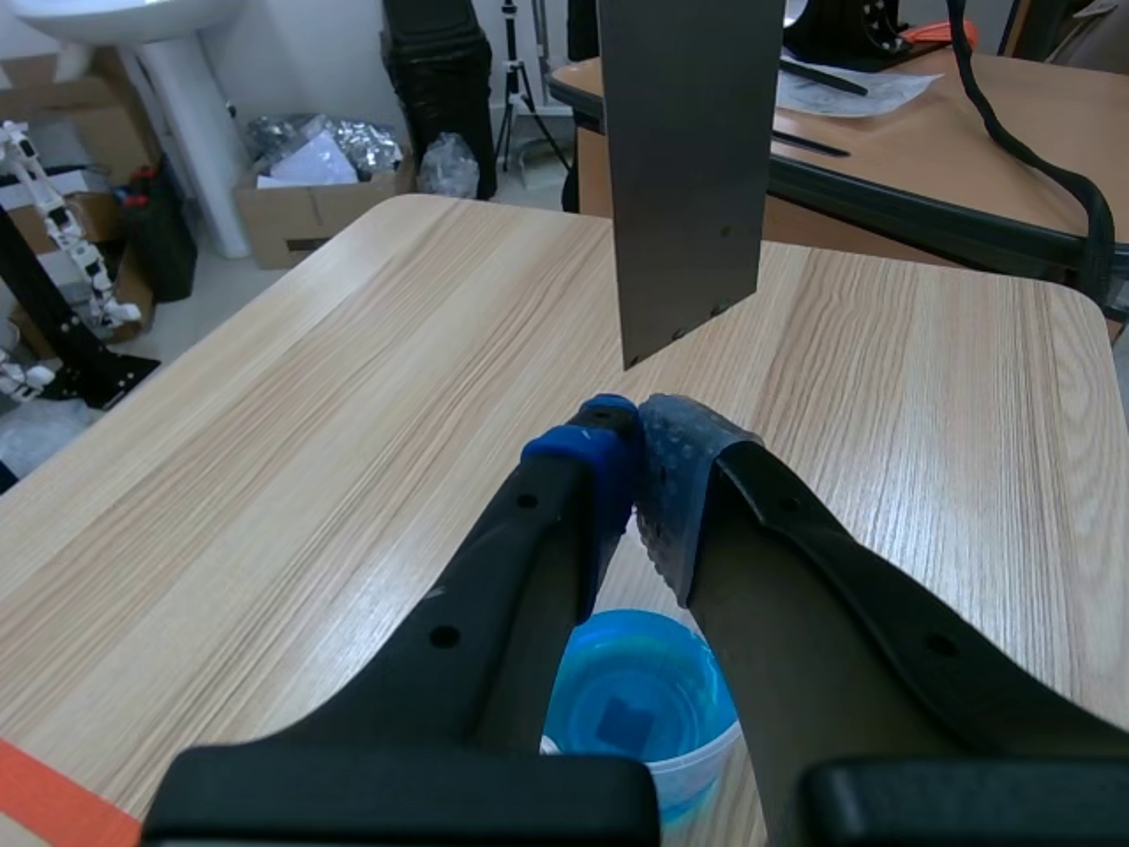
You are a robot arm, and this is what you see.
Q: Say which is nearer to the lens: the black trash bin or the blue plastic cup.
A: the blue plastic cup
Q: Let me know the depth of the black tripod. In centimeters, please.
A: 220.5cm
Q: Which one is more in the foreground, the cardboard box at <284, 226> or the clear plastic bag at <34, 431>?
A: the clear plastic bag
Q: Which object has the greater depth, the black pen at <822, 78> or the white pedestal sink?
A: the white pedestal sink
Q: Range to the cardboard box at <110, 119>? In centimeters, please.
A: 199.4cm
